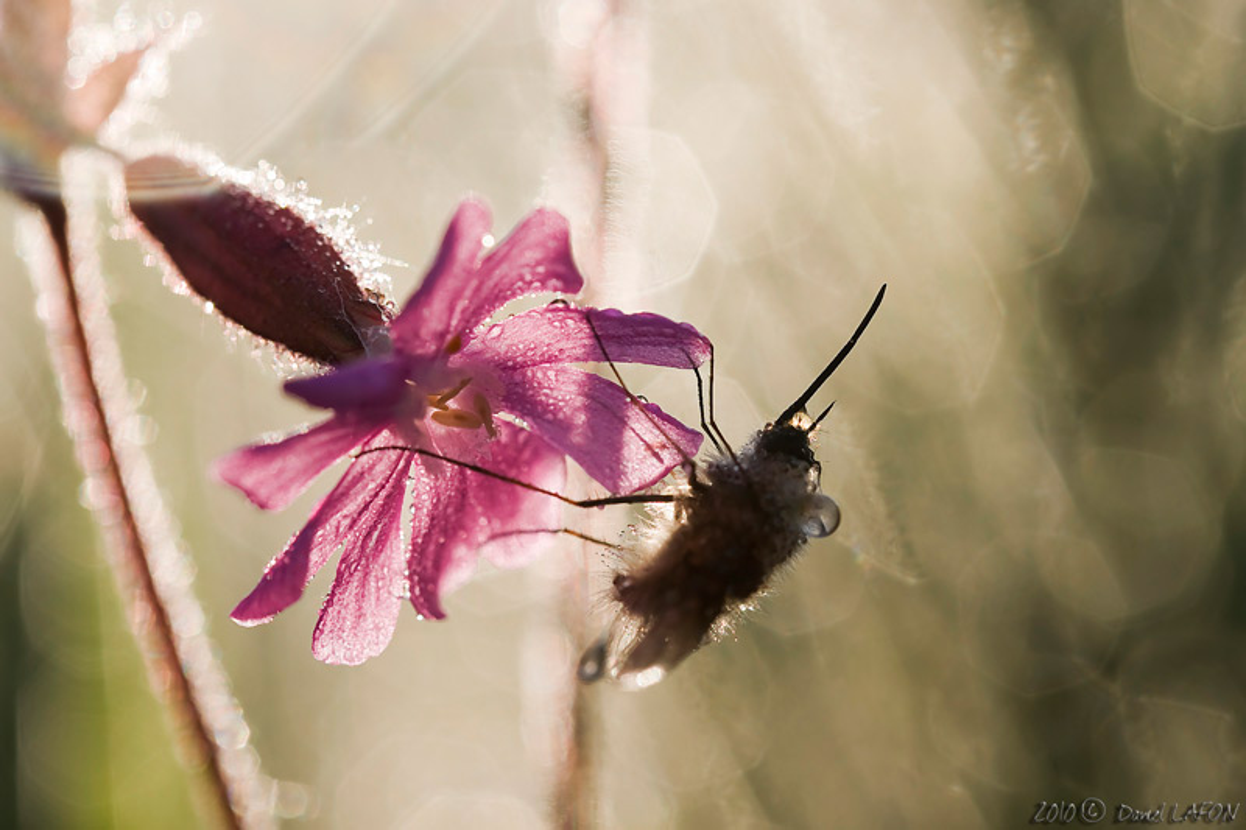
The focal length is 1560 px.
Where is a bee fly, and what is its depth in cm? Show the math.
Position in the image: (703, 528)
Opposite edges: (581, 678), (885, 285)
Span in the image = √((885 − 581)² + (678 − 285)²) = 497 px
Real span ≈ 1.9 cm
Depth = focal length × real span / span in the image = 1560 × 1.9 / 497 = 6.0 cm
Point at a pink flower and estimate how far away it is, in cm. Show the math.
Position in the image: (466, 425)
Opposite edges: (242, 622), (620, 313)
Span in the image = √((620 − 242)² + (622 − 313)²) = 488 px
Real span ≈ 1.9 cm
Depth = focal length × real span / span in the image = 1560 × 1.9 / 488 = 6.1 cm
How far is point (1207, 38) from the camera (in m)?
0.08
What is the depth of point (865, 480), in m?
0.08
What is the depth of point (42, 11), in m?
0.06
